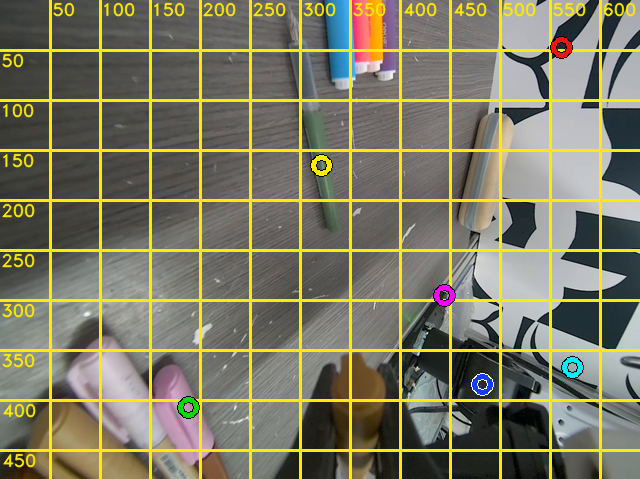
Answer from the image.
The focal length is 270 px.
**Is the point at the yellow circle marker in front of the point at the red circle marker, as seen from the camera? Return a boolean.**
true

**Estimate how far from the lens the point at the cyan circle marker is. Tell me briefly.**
54.2 centimeters, roughly.

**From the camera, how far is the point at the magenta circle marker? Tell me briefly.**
Depth: 45.5 centimeters.

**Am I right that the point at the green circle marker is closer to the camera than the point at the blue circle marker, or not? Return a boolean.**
true

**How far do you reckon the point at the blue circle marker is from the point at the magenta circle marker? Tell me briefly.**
~15.6 centimeters

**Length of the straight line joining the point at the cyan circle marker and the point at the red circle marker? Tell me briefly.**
61.2 centimeters or so.

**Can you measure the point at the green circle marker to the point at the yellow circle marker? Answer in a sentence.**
They're about 14.1 centimeters apart.

